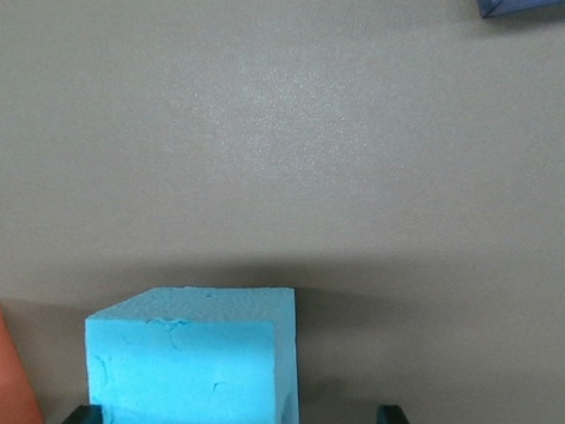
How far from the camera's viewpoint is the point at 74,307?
0.192 metres

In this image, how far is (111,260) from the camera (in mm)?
192

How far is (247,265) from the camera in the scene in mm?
192

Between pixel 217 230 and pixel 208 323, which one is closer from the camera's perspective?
pixel 208 323

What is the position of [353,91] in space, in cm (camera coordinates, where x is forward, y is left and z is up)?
(19.0, -2.8, 4.8)

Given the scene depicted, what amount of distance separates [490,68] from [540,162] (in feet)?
0.141

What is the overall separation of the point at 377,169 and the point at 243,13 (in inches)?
3.24

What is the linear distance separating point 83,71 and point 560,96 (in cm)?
19.3

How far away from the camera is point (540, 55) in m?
0.190

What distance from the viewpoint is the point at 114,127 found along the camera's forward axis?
0.625ft

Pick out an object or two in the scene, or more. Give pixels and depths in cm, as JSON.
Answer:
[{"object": "block", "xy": [192, 398], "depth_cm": 12.7}]

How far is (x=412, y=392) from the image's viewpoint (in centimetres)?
19.3

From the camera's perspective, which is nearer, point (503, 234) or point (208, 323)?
point (208, 323)

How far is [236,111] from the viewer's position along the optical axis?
190mm

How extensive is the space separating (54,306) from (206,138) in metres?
0.096

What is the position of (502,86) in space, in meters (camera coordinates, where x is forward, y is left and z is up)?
(0.190, -0.088, 0.050)

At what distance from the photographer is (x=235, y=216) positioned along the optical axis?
0.628 feet
